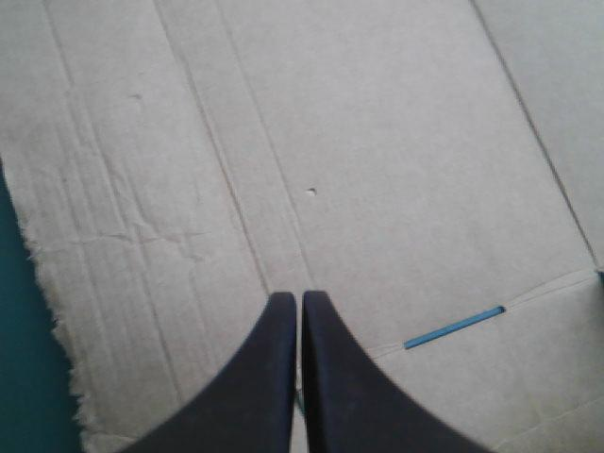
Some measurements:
[request] You're looking through the wrist camera. How would you move to aim straight at the box seen at (377, 142)? Answer in inches.
[reply] 1.8 in to the right; 0.4 in up
[request] How far does the hand need to go straight ahead to be even with the box seen at (377, 142)? Answer in inches.
[reply] approximately 6.4 in
